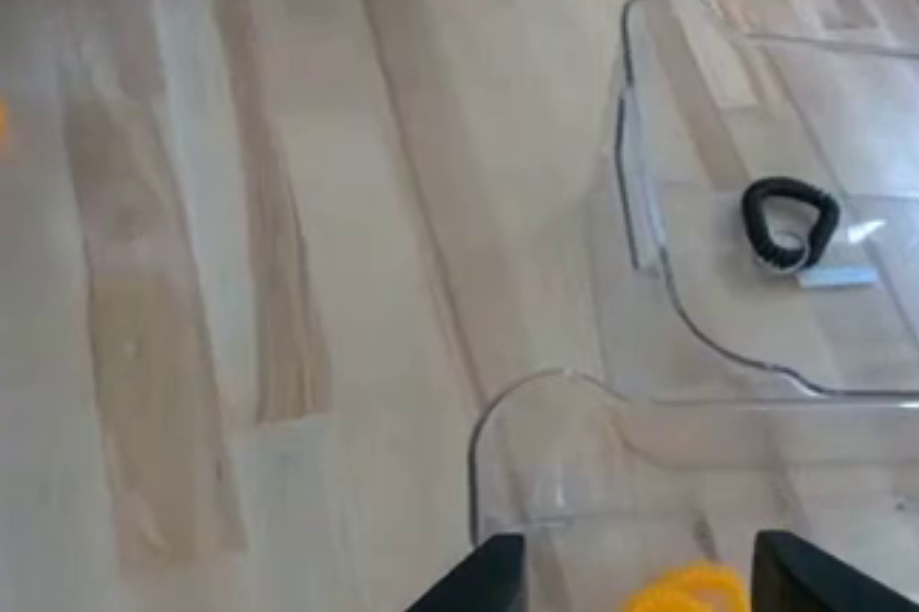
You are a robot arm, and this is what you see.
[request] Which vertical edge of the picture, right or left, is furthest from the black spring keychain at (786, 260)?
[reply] left
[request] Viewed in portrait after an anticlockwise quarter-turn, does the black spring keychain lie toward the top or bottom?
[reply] top
